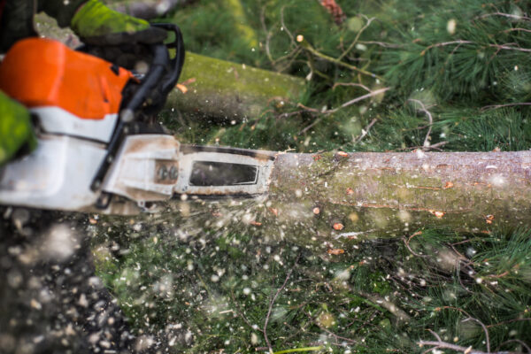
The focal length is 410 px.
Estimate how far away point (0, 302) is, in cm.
49.5
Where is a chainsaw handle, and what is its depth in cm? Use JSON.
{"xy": [145, 89], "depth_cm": 55.9}
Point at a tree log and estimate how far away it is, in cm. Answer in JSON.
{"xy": [230, 89], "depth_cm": 92.4}
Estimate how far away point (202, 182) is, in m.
0.653
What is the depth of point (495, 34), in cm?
78.8
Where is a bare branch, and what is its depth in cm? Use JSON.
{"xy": [357, 100], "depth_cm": 92.5}
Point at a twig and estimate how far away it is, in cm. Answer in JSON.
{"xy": [273, 303], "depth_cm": 80.3}
